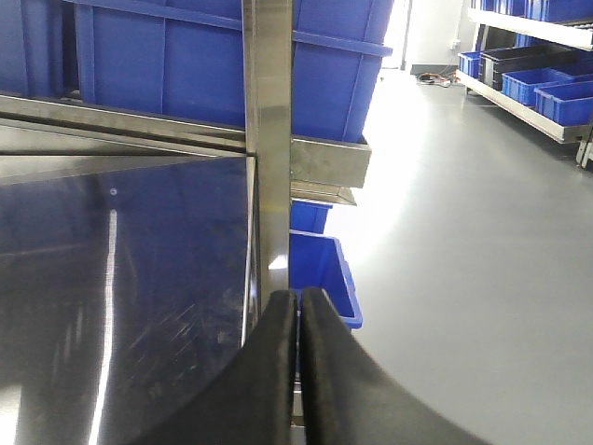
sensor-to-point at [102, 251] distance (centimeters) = 43
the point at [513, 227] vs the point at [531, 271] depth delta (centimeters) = 32
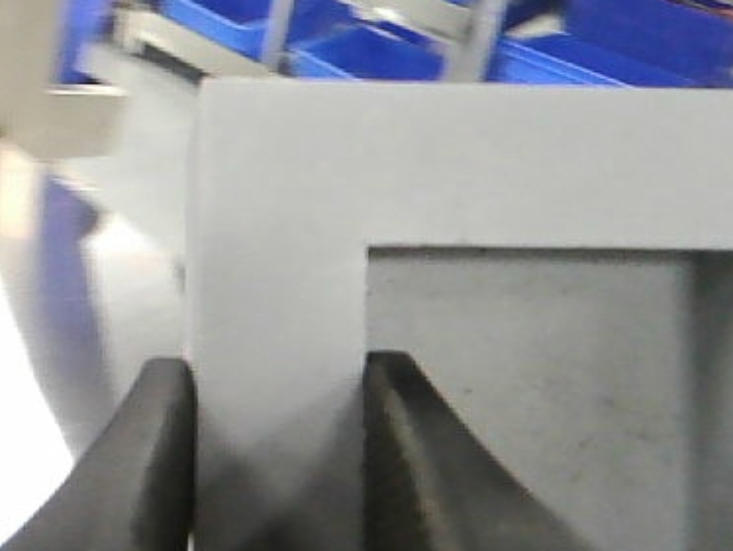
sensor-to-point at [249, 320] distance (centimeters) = 11
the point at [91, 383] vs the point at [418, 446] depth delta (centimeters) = 40
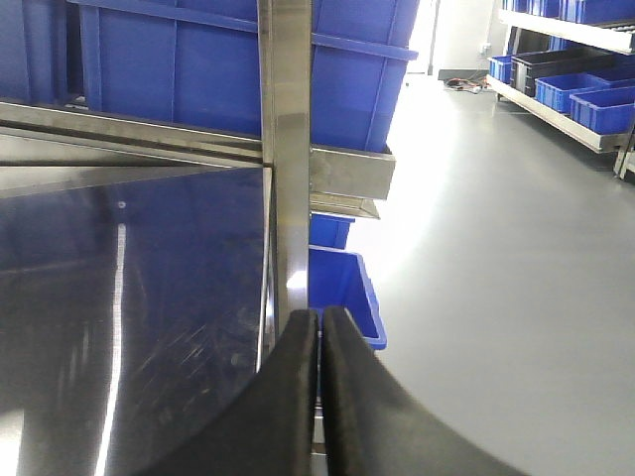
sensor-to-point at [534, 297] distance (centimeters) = 180
